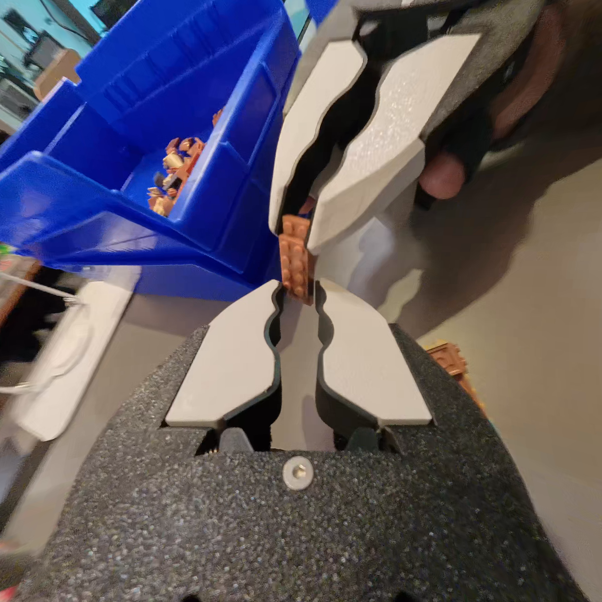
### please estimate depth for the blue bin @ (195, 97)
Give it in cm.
27.1 cm

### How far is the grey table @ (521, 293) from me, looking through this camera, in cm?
16.1 cm

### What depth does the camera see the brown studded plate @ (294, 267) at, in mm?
122 mm

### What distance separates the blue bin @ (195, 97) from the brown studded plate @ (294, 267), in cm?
27.3 cm

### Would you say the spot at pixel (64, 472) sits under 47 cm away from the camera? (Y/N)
Y

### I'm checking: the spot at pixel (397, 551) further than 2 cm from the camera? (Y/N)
Y

